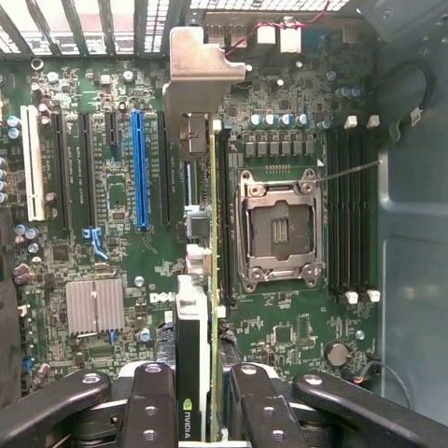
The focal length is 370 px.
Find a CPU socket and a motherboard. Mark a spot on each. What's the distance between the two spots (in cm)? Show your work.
CPU socket: pixel (277, 214), depth ≈ 31.0 cm
Motherboard: pixel (105, 203), depth ≈ 29.6 cm
Offset across the image ≈ 14.2 cm
Depth offset = 31.0 - 29.6 = 1.4 cm
Total distance = √(offset across the image² + depth offset²) = √(14.2² + 1.4²) = 14.3 cm
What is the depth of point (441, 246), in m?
0.260
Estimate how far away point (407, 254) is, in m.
0.293
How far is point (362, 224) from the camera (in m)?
0.319
